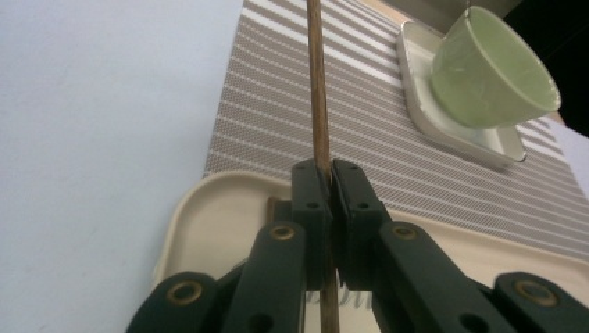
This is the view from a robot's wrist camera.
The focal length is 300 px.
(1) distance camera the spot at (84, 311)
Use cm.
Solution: The range from the camera to the spot at (84, 311) is 11.1cm.
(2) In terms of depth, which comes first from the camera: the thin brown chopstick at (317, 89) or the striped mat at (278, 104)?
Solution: Of the thin brown chopstick at (317, 89) and the striped mat at (278, 104), the camera is closer to the thin brown chopstick.
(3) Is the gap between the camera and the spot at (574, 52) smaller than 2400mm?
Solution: Yes
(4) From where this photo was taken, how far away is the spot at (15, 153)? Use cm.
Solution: In this image, the depth of the spot at (15, 153) is roughly 12.5cm.
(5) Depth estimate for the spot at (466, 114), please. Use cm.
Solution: In camera coordinates, the spot at (466, 114) has a depth of 27.9cm.
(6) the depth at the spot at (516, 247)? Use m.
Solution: Looking through the camera, the spot at (516, 247) is about 0.235m away.
